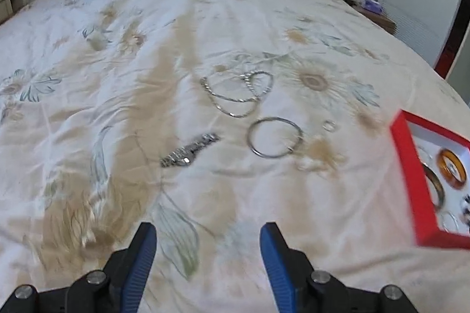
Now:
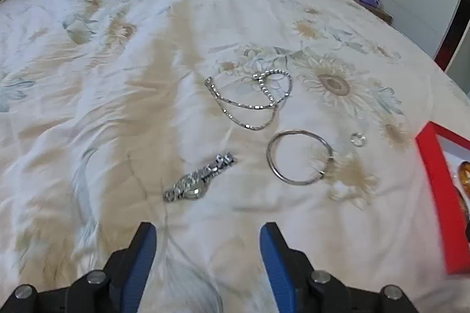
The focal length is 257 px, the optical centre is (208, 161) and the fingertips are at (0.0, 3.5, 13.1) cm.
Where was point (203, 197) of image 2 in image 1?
[191, 164]
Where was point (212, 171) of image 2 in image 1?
[200, 145]
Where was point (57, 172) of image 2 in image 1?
[80, 143]
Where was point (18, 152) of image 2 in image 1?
[49, 131]
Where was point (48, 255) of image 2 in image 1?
[69, 200]
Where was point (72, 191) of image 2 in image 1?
[91, 157]
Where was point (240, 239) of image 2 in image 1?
[217, 193]
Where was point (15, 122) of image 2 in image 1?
[46, 110]
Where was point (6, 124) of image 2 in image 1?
[38, 110]
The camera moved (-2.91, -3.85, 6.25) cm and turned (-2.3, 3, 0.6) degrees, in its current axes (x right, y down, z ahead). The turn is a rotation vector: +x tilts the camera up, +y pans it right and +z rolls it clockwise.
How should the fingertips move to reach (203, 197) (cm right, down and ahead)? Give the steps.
Same point in image 1: (191, 164)
Lens distortion: small
Without the rotation = (191, 164) rotated by (2.3, -3, -0.6) degrees = (177, 154)
Parallax in y = 154 - 197 = -43 px
Pixels from centre = 154 - 161 = -7 px
Depth = (focal length · move down - pixels from centre · move ahead) / parallax = (257 · (-3.85) - (-7) · 6.25) / (-43) = (-989.45 - (-43.75)) / (-43) = -945.7 / (-43) = 22.0 cm
Right of the camera = (x - centre x) · depth / focal length = (203 - 208) · 22.0 / 257 = -0.4 cm
Down from the camera = (y - centre y) · depth / focal length = (197 - 161) · 22.0 / 257 = 3.1 cm
Offset = (right, down, depth) - fingertips = (-0.4, 3.1, 22.0) - (0.0, 3.5, 13.1) = (-0.4, -0.4, 8.9) cm
Between the fingers? no
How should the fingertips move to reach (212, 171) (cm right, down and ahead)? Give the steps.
Same point in image 1: (200, 145)
Lens distortion: small
Without the rotation = (200, 145) rotated by (2.3, -3, -0.6) degrees = (186, 135)
Parallax in y = 135 - 171 = -36 px
Pixels from centre = 135 - 161 = -26 px
Depth = (focal length · move down - pixels from centre · move ahead) / parallax = (257 · (-3.85) - (-26) · 6.25) / (-36) = (-989.45 - (-162.5)) / (-36) = -826.95 / (-36) = 23.0 cm
Right of the camera = (x - centre x) · depth / focal length = (212 - 208) · 23.0 / 257 = 0.4 cm
Down from the camera = (y - centre y) · depth / focal length = (171 - 161) · 23.0 / 257 = 0.9 cm
Offset = (right, down, depth) - fingertips = (0.4, 0.9, 23.0) - (0.0, 3.5, 13.1) = (0.4, -2.6, 9.9) cm
Between the fingers? no
